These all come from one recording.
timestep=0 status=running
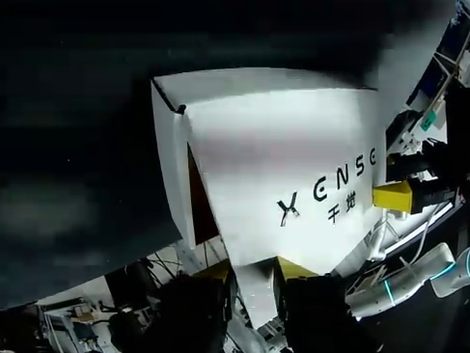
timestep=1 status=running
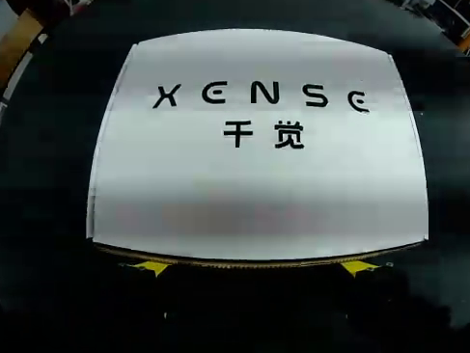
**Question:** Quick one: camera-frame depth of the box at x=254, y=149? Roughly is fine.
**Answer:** It's about 0.08 metres away.

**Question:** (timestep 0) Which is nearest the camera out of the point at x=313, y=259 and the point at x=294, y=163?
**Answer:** The point at x=294, y=163 is closer to the camera.

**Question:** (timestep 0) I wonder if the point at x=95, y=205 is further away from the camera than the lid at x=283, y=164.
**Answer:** yes

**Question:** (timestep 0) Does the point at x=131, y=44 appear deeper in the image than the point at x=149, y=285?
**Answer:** no

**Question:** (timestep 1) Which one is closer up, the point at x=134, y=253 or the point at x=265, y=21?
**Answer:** Pretty sure it's the point at x=134, y=253.

